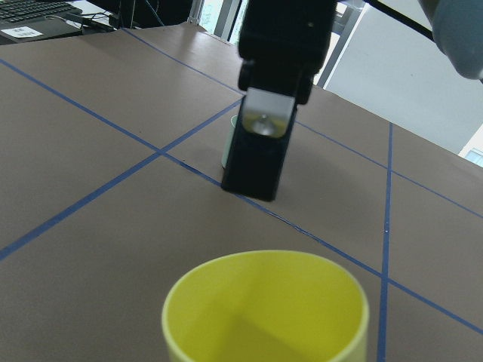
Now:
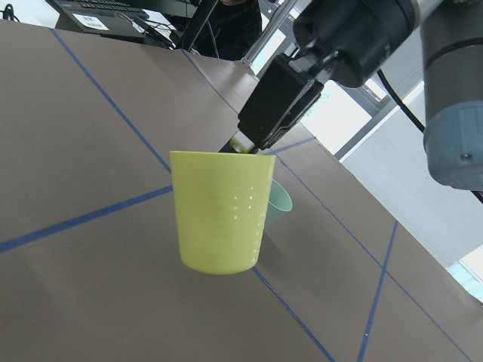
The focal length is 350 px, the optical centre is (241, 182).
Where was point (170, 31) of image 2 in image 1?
[108, 17]
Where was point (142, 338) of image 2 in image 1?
[164, 295]
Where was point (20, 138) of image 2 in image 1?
out of view
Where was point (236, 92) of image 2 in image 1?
[192, 52]
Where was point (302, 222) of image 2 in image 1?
[294, 151]
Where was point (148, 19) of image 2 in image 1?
[82, 13]
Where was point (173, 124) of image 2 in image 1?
[136, 99]
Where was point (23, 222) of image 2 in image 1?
[14, 229]
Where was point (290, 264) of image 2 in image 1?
[292, 191]
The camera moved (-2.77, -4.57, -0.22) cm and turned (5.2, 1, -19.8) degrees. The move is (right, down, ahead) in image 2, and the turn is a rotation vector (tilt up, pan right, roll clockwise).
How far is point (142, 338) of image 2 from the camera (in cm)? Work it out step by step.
Same point in image 1: (164, 295)
Lens distortion: small
With the camera's turn undone = (164, 295) rotated by (-5.2, -1, 19.8) degrees = (115, 296)
Parallax in y = 296 − 338 = -42 px
Pixels from centre = 296 − 182 = 114 px
Depth = (focal length × move down − pixels from centre × move ahead) / parallax = (350 × (-4.57) − 114 × (-0.22)) / (-42) = (-1599.5 − (-25.08)) / (-42) = -1574.42 / (-42) = 37.5 cm
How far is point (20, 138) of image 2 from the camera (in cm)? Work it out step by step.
Same point in image 1: out of view, so can't triangulate
Depth by eye ≈ 44.0 cm
